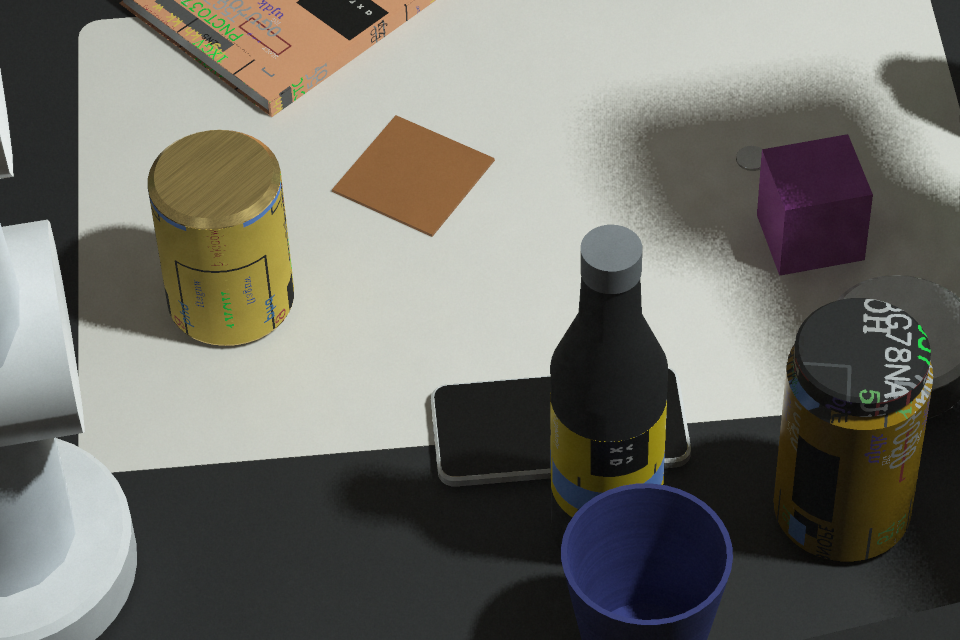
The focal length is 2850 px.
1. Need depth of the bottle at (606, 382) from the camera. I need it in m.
1.42 meters
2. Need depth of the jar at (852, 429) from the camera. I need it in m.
1.44 meters
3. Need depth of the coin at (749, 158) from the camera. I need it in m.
1.72 meters
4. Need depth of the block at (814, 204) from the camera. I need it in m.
1.62 meters
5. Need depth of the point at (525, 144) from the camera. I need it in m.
1.74 meters
